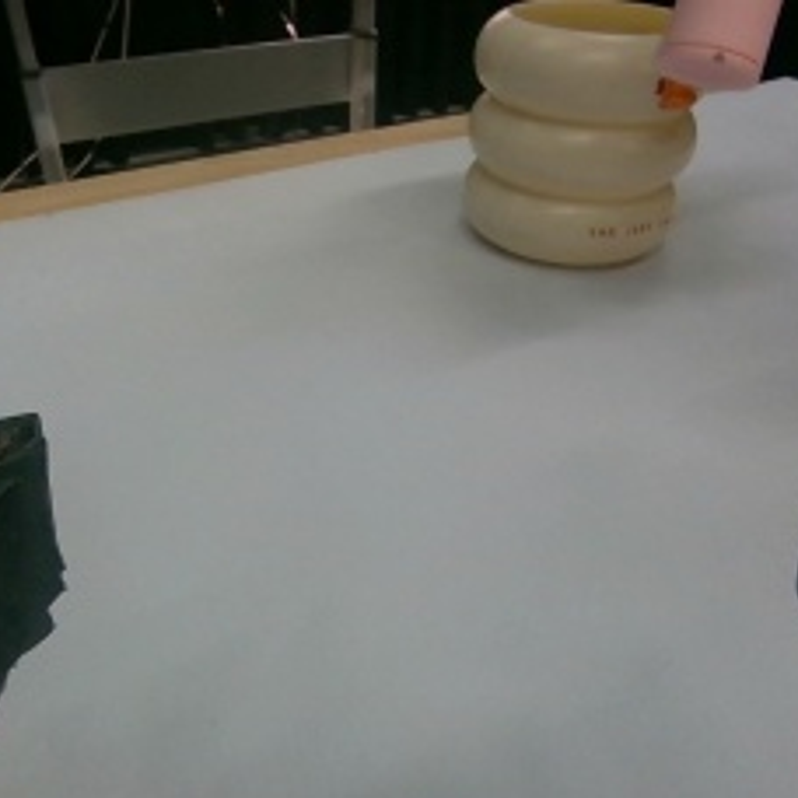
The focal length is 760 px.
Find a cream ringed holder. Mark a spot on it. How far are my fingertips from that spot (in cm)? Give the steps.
Where the fingertips would meet: pixel (421, 471), depth ≈ 11.4 cm
Cream ringed holder: pixel (579, 148), depth ≈ 31.8 cm
Ahead = object depth − fingertip depth = 31.8 − 11.4 = 20.4 cm
Right of the fingertips ≈ 8.3 cm
Down from the fingertips ≈ -12.1 cm
Straight-line distance = √(ahead² + right² + down²) = √(20.4² + 8.3² + (-12.1)²) = 25.1 cm
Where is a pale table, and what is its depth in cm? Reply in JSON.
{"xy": [316, 435], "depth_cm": 25.7}
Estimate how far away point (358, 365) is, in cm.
28.9
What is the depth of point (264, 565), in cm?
21.2
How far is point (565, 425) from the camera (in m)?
0.263
